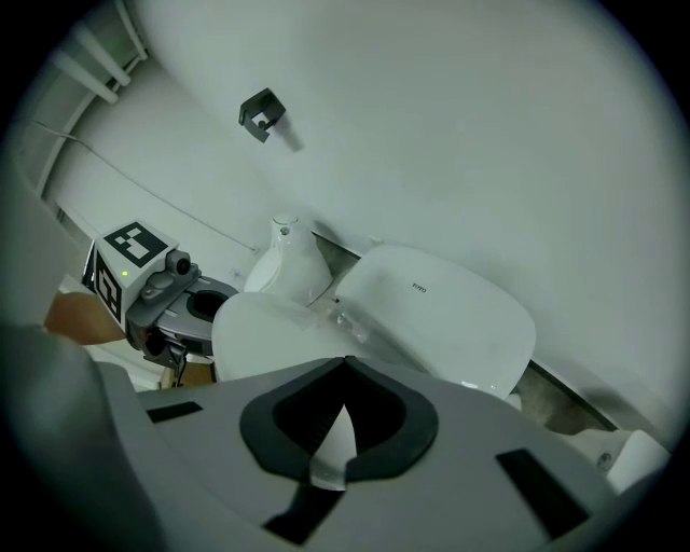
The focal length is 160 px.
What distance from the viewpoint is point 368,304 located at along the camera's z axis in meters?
0.269

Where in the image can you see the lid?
(275, 334)

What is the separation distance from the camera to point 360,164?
1.315 ft

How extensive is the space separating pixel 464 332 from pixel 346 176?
21.21 inches

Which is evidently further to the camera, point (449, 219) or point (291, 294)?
point (291, 294)

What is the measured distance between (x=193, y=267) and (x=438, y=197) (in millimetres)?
447

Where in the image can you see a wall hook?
(262, 113)

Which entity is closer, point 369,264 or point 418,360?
point 418,360

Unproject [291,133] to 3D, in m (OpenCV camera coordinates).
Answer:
(-0.194, -0.527, 0.464)

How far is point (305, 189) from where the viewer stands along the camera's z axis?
82.6 centimetres

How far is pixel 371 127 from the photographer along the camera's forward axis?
0.273 meters

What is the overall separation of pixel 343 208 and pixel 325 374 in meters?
0.740

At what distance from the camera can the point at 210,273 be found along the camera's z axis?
1.403 meters

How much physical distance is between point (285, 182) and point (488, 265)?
1.140 metres

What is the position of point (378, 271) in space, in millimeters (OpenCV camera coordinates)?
(64, -12, 304)

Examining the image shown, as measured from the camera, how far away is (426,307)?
21.5 cm

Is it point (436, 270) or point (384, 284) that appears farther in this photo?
point (384, 284)

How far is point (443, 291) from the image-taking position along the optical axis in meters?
0.216

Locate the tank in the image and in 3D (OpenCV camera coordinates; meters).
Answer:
(442,313), at (0.133, 0.049, 0.201)

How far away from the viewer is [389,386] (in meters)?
0.067
